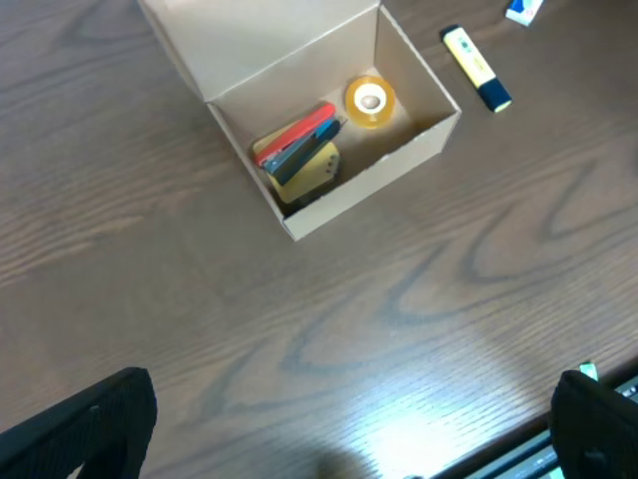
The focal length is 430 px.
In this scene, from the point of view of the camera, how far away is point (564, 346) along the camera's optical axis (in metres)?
0.431

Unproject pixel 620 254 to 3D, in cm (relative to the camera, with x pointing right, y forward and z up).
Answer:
(32.6, 44.3, -1.7)

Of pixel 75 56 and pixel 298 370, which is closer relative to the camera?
pixel 298 370

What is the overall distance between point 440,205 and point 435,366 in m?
0.172

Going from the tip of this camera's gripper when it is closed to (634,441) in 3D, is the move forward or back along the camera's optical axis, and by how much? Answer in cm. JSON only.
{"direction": "back", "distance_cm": 3.0}

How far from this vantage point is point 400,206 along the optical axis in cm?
47.2

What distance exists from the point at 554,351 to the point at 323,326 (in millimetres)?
242

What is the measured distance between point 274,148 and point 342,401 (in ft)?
0.888

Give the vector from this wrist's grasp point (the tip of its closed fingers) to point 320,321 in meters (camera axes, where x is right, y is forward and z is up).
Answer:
(-0.003, 0.362, -0.052)

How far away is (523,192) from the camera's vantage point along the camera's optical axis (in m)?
0.464

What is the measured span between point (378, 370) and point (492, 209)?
213 millimetres

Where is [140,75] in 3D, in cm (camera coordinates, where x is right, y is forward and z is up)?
(-21.2, 52.6, 19.5)

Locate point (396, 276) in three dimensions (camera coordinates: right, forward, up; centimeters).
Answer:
(8.4, 45.9, -3.9)

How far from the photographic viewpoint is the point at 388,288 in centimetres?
45.7

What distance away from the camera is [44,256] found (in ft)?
1.620

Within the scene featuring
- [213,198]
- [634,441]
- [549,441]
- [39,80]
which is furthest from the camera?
[39,80]

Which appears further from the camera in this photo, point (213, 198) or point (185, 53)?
point (213, 198)

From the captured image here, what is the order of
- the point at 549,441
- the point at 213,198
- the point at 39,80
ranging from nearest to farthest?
the point at 549,441
the point at 213,198
the point at 39,80

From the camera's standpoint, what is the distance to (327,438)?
0.435 metres

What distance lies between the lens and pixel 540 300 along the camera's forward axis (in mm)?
442

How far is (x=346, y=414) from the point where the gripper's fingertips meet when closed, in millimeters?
373

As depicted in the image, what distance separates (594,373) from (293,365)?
31.1 cm

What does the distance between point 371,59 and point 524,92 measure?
182mm

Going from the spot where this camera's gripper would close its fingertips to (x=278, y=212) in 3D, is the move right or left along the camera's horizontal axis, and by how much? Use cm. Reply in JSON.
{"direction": "left", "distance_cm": 4.0}

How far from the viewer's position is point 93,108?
0.522 m

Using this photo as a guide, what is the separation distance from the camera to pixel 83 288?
48.4 cm

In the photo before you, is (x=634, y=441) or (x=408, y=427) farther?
(x=408, y=427)
